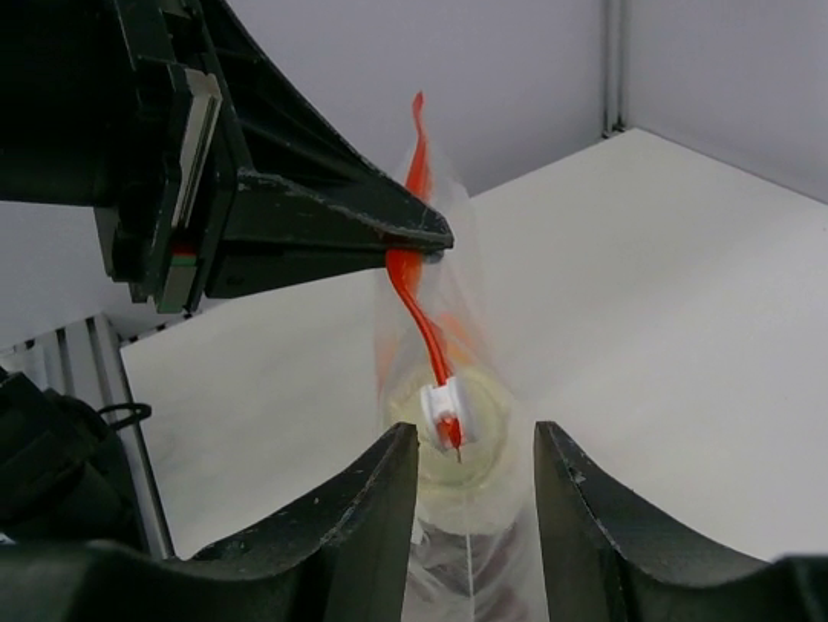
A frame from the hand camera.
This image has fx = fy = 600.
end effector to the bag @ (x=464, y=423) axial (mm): 9
